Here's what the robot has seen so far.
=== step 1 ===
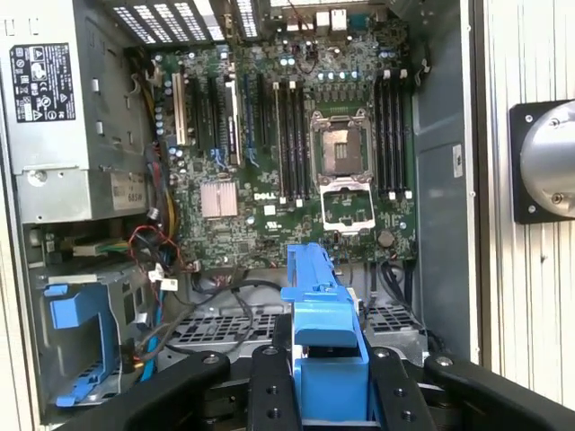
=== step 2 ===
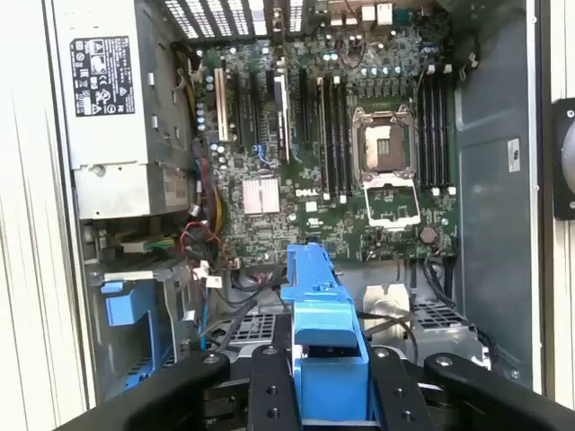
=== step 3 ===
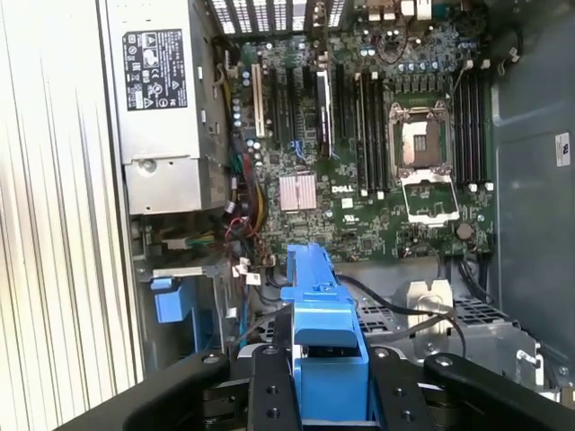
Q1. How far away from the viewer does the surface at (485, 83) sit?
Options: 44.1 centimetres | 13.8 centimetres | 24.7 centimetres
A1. 44.1 centimetres

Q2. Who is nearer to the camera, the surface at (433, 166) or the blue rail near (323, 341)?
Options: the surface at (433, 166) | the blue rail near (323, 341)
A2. the blue rail near (323, 341)

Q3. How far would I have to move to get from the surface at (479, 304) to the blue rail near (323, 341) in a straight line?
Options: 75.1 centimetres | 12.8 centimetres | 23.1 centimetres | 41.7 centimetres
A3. 41.7 centimetres

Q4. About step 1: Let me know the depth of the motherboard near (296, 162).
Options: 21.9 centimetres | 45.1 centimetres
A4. 45.1 centimetres

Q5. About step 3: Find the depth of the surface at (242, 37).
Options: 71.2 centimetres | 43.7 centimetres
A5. 43.7 centimetres

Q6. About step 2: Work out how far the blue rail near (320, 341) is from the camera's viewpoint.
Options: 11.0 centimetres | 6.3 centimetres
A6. 11.0 centimetres

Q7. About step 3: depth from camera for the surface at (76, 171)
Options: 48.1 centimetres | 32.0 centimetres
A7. 48.1 centimetres

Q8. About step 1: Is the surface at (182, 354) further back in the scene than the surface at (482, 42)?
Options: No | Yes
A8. Yes

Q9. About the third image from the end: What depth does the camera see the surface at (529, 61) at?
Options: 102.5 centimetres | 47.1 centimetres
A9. 47.1 centimetres

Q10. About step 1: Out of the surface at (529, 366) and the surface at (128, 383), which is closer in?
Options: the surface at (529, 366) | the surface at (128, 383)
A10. the surface at (128, 383)

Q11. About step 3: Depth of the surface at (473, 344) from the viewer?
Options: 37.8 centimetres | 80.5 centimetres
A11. 37.8 centimetres

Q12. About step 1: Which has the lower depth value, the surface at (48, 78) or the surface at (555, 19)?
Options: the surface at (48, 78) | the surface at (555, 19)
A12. the surface at (48, 78)

